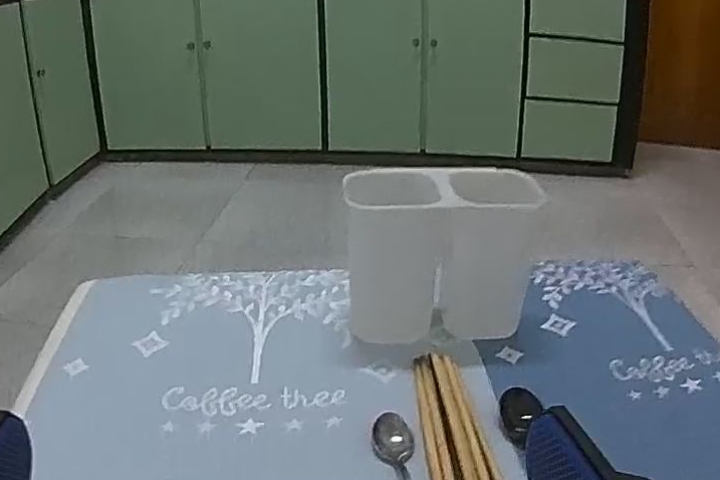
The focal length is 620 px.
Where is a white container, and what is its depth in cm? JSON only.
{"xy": [398, 221], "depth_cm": 42.9}
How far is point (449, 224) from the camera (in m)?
0.432
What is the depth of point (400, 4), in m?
2.018
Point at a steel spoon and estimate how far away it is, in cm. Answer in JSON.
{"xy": [392, 439], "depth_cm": 38.0}
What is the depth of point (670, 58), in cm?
231.6
